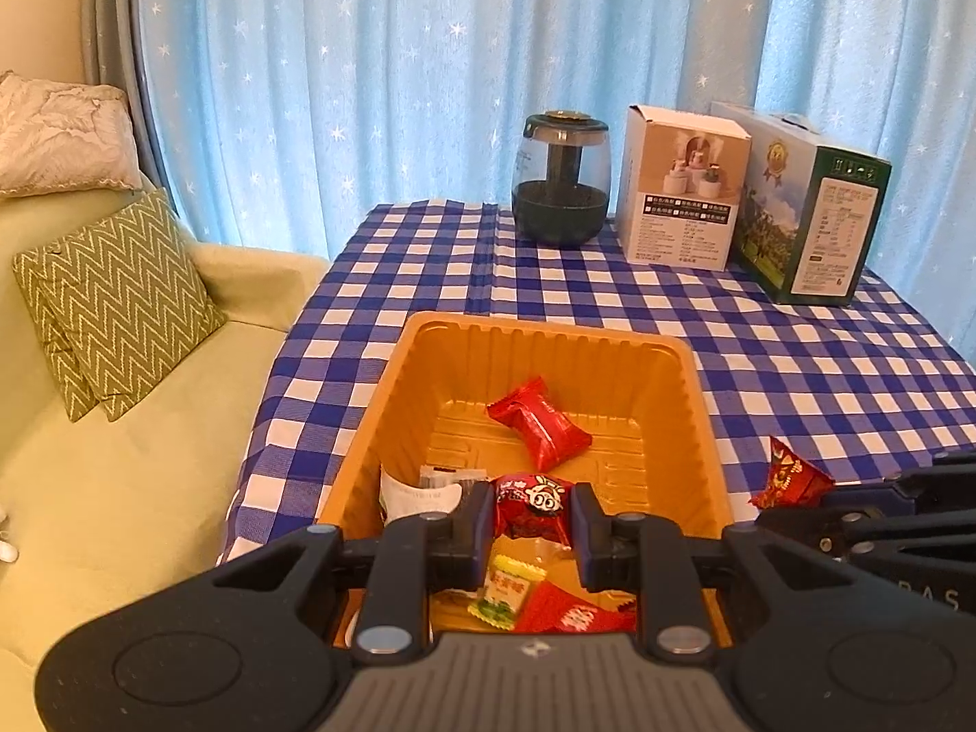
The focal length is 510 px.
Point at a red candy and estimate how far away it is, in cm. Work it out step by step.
Location: (550, 434)
Edge pixels: (511, 392), (567, 458)
Span in the image = sqrt((567 - 511)^2 + (458 - 392)^2) = 87 px
Physical span: about 6.2 cm
Distance from the camera = focal length * physical span / span in the image = 510 * 6.2 / 87 = 36.3 cm
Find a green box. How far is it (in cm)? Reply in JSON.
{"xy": [813, 197], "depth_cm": 48.2}
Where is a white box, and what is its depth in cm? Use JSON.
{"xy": [683, 168], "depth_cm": 54.6}
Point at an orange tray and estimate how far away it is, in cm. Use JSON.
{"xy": [630, 388], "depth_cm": 38.9}
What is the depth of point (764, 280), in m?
0.59
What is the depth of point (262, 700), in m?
0.04
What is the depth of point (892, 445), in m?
0.38
